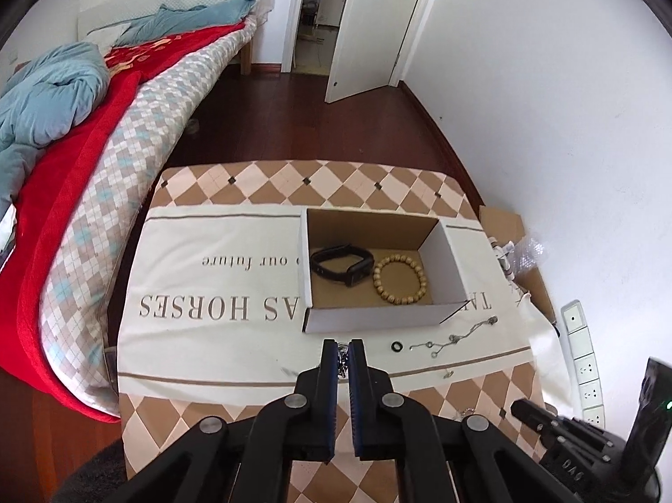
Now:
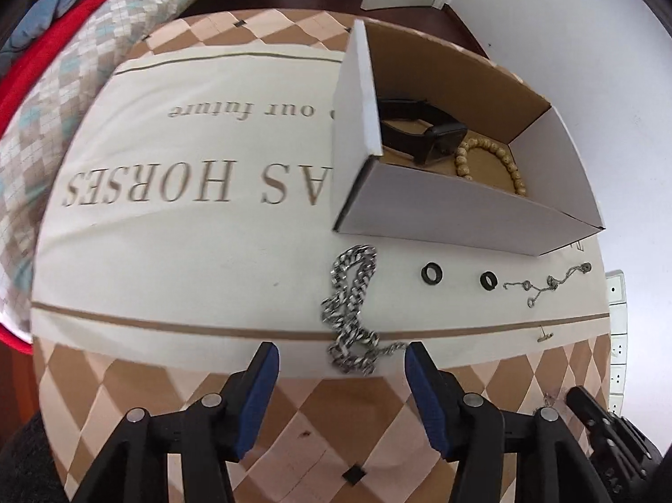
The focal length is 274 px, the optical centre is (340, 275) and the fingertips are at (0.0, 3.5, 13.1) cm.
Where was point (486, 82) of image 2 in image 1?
[389, 221]
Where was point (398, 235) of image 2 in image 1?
[338, 331]
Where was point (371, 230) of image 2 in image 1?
[322, 330]
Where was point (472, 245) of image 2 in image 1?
[386, 328]
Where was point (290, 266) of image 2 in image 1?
[283, 351]
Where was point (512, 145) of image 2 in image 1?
[420, 250]
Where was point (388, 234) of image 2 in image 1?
[332, 331]
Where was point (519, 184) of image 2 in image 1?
[422, 280]
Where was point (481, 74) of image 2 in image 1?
[383, 219]
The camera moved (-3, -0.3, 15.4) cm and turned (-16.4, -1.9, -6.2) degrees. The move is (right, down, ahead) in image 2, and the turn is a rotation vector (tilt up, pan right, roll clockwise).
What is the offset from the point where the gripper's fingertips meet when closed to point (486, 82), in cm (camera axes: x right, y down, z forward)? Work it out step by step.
In image 1: (389, 221)
Lens distortion: too large to triangulate
Depth by eye ~ 14.8 cm
Right of the camera ~ 11.2 cm
Down from the camera ~ -14.7 cm
From the fingertips = (right, down, depth) - fingertips = (11.2, -14.7, 14.8) - (0.0, 3.5, 13.1) = (11.2, -18.2, 1.7) cm
Between the fingers? no
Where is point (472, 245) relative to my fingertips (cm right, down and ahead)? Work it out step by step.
In image 1: (386, 328)
Lens distortion: too large to triangulate
Depth by eye ~ 16.7 cm
Right of the camera ~ 8.8 cm
Down from the camera ~ -2.0 cm
From the fingertips = (right, down, depth) - fingertips = (8.8, -2.0, 16.7) - (0.0, 3.5, 13.1) = (8.8, -5.5, 3.6) cm
Between the fingers? no
